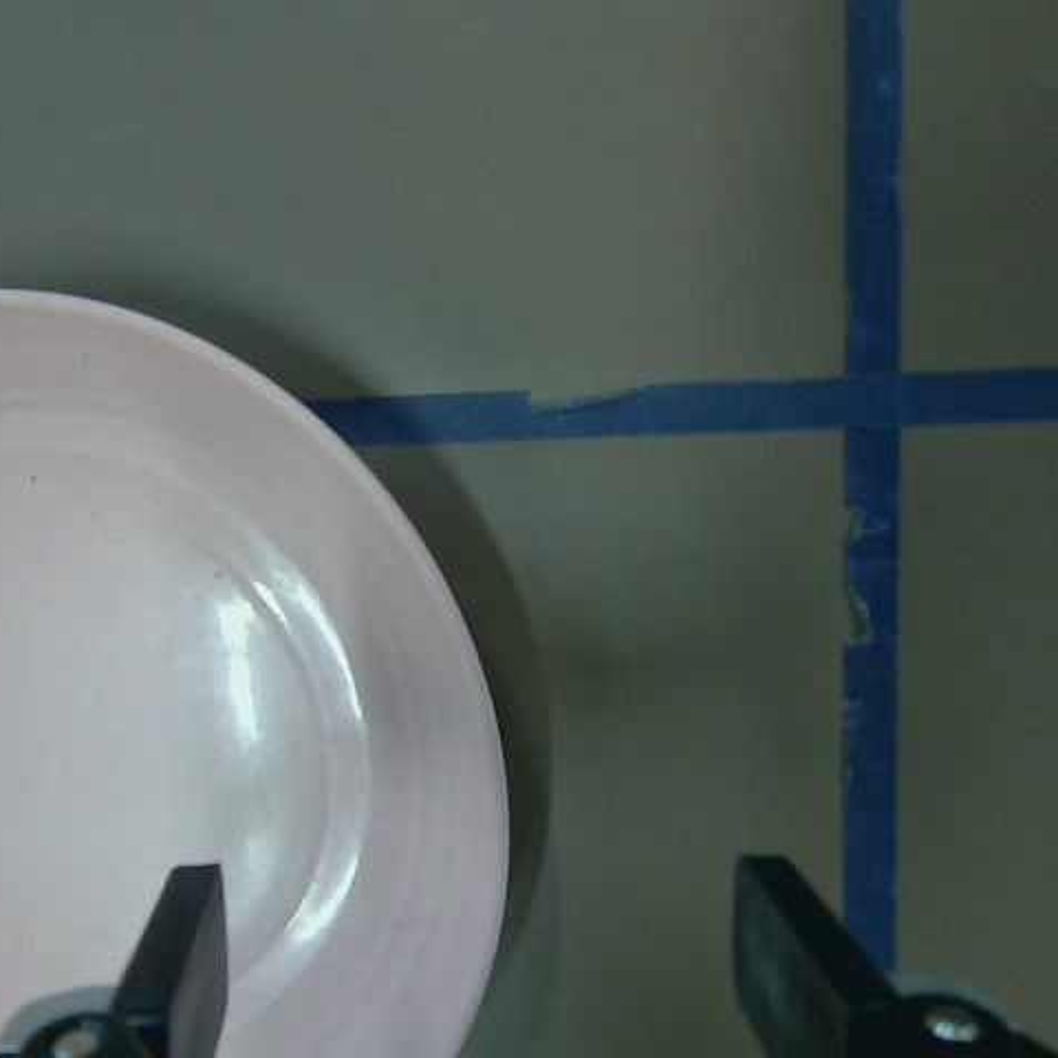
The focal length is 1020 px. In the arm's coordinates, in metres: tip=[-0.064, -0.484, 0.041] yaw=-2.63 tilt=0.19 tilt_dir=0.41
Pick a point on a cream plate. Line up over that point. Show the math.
Cream plate: pixel (60, 618)
Where the gripper would land: (495, 817)
Gap right in the image ~ -0.094 m
Gap up in the image ~ 0.035 m
Image right, in the arm's axes = (cos(yaw), sin(yaw)) = (cos(-2.63), sin(-2.63)) = (-0.872, -0.490)
Image up, in the arm's axes = (-sin(yaw), cos(yaw)) = (0.490, -0.872)
Move = gap right * image right + gap up * image up = -0.094 * (-0.872, -0.490) + 0.035 * (0.490, -0.872) = (0.099, 0.016) m
Target = tip + move = (-0.064, -0.484) + (0.099, 0.016) = (0.035, -0.468) m
Distance to move = sqrt(0.099**2 + 0.016**2) = 0.100 m
Lined up before the move (within 0.02 m)? 0.100 >= 0.02, so no
